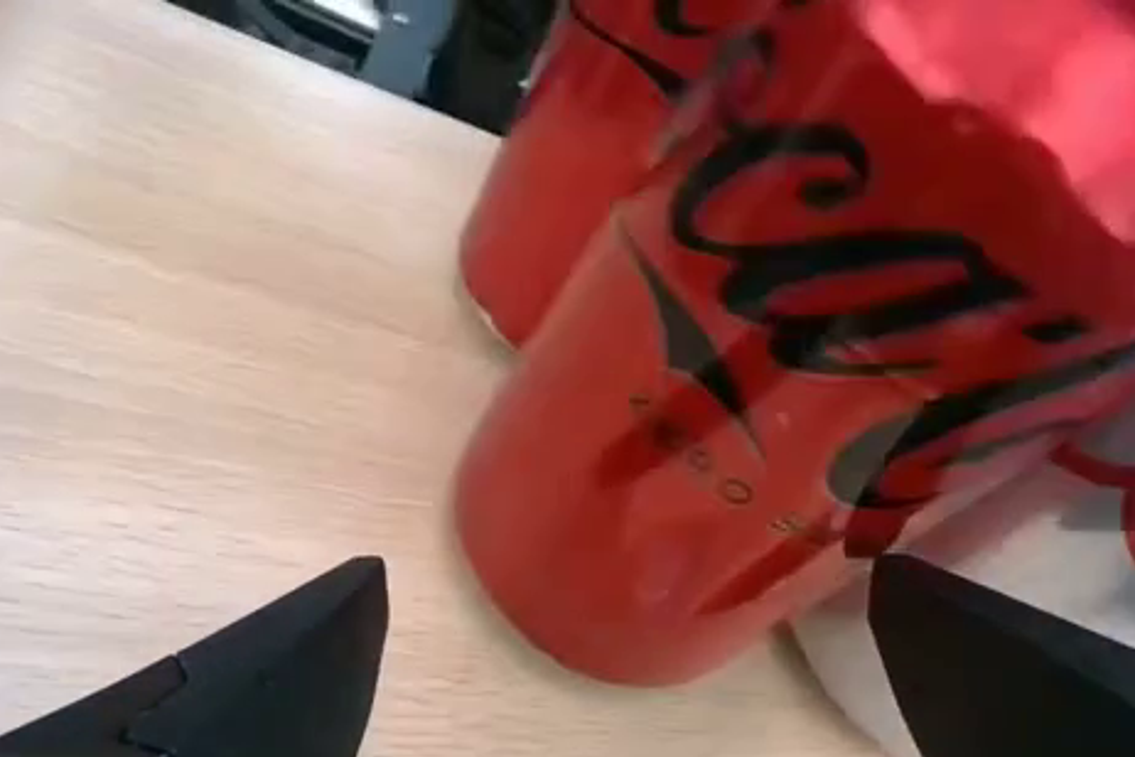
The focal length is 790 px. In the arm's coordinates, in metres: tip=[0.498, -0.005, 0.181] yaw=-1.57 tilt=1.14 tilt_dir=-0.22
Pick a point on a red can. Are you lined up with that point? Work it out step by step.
Red can: at (767, 369)
Where the gripper would land if lowered vertically: (528, 687)
Error right in the image ≈ -0.002 m
Error up in the image ≈ 0.010 m
Image right, in the arm's axes = (cos(yaw), sin(yaw)) = (cos(-1.57), sin(-1.57)) = (0.001, -1.000)
Image up, in the arm's axes = (-sin(yaw), cos(yaw)) = (1.000, 0.001)
Move = error right × image right + error up × image up = -0.002 × (0.001, -1.000) + 0.010 × (1.000, 0.001) = (0.010, 0.002) m
Goal = tip + move = (0.498, -0.005) + (0.010, 0.002) = (0.508, -0.003) m
Distance to move = √(0.010² + 0.002²) = 0.010 m
Lined up (within 0.02 m)? 0.010 < 0.02, so yes
